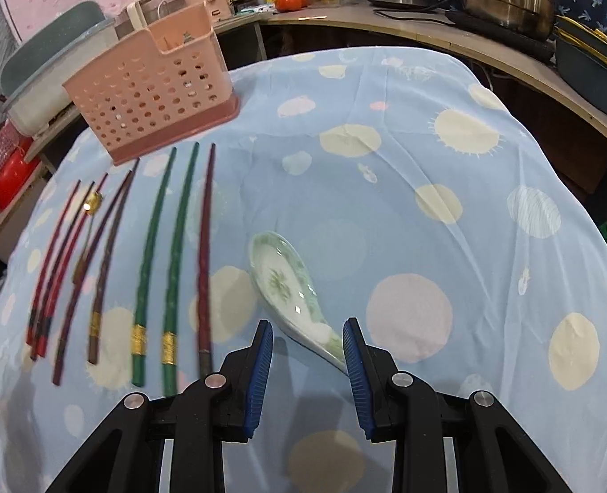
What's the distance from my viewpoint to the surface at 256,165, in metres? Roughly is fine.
0.22 metres.
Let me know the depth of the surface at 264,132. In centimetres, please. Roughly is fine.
25 centimetres.
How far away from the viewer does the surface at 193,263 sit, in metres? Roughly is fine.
0.18 metres.
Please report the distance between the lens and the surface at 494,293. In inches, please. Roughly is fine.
5 inches.
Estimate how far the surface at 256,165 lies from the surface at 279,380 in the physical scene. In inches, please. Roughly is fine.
7 inches.
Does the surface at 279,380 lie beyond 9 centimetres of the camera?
Yep.
